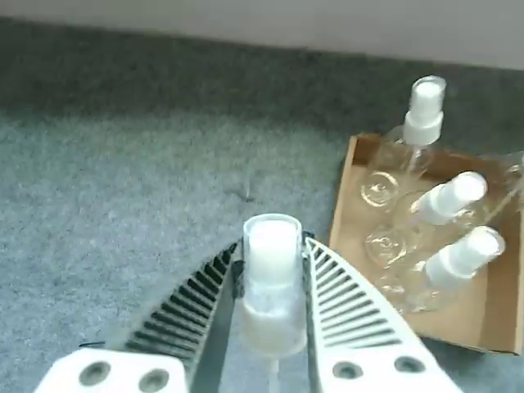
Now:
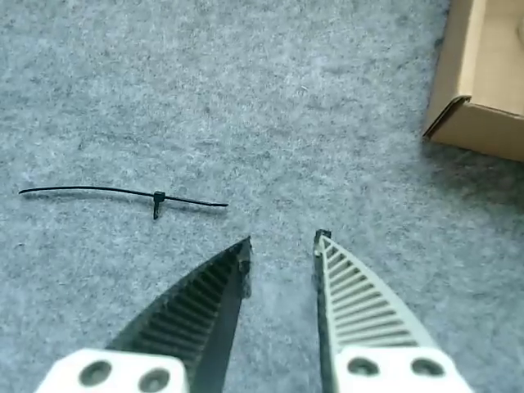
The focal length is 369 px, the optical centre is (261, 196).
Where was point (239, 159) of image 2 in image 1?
hidden
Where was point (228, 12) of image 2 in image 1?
[206, 224]
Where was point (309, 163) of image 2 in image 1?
hidden
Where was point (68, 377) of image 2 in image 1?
on the gripper
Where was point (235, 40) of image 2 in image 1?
[210, 241]
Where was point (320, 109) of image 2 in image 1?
hidden
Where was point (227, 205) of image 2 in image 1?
hidden
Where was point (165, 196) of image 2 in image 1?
hidden
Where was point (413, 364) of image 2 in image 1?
on the gripper
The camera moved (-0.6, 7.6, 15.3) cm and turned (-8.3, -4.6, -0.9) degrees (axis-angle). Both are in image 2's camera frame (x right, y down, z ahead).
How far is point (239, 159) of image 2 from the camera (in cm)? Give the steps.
Match in image 1: hidden, so can't triangulate
Estimated depth ≈ 18.6 cm
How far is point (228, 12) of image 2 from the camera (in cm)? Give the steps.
Match in image 1: (206, 224)
Lens distortion: small
With the camera's turn undone = (206, 224) rotated by (8.3, 4.6, 0.9) degrees = (236, 170)
Parallax in y = 170 − 12 = 158 px
Pixels from centre = 170 − 196 = -26 px
Depth = (focal length × move down − pixels from centre × move ahead) / parallax = (369 × 7.6 − (-26) × 15.3) / 158 = (2804.4 − (-397.8)) / 158 = 3202.2 / 158 = 20.3 cm
